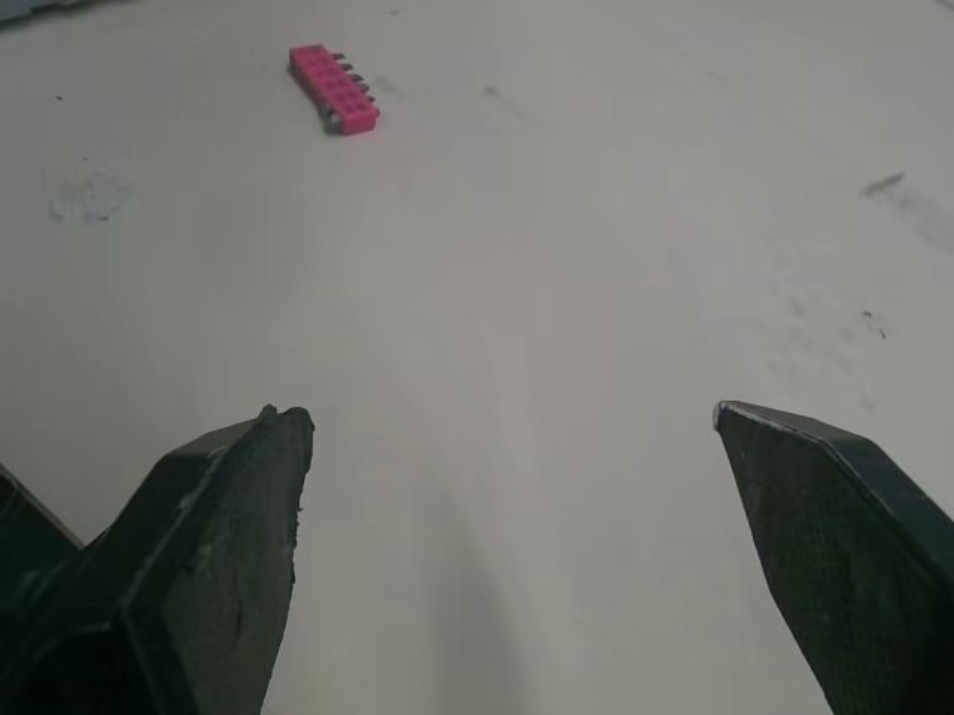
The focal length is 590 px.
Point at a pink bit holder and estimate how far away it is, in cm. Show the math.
Position in the image: (331, 88)
Edge pixels: (311, 102), (357, 73)
Span in the image = √((357 - 311)² + (102 - 73)²) = 54 px
Actual span ≈ 2.3 cm
Distance = focal length × actual span / span in the image = 590 × 2.3 / 54 = 25.1 cm
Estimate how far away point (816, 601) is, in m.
0.072
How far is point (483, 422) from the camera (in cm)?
17.7
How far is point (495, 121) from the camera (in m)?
0.262
